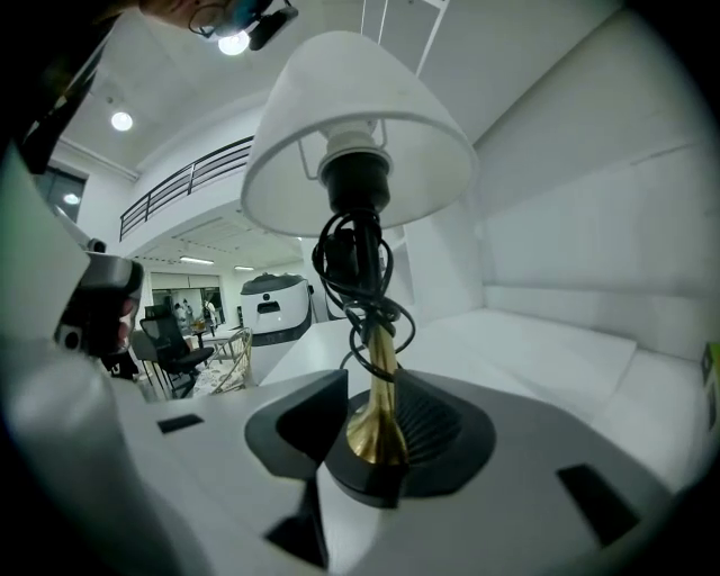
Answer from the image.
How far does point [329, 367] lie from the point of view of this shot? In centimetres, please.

30.6 centimetres

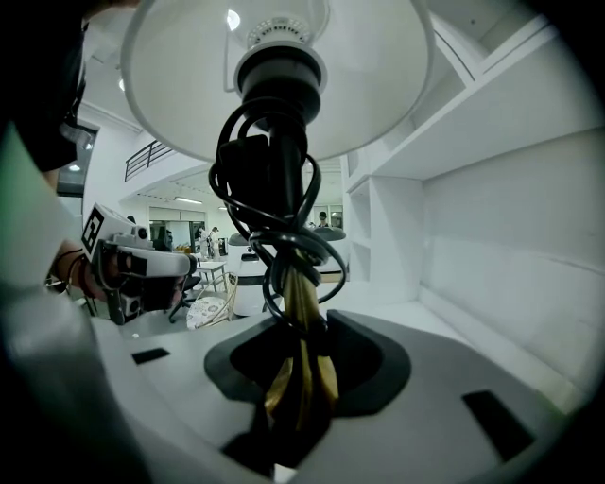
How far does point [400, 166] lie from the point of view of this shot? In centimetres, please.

34.7 centimetres

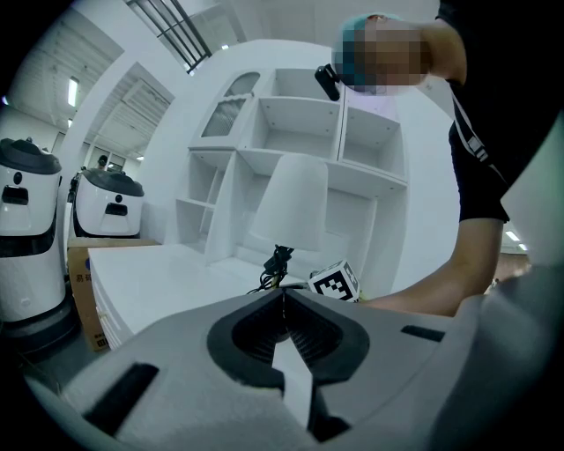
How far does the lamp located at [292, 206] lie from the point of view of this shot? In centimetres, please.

23.0 centimetres

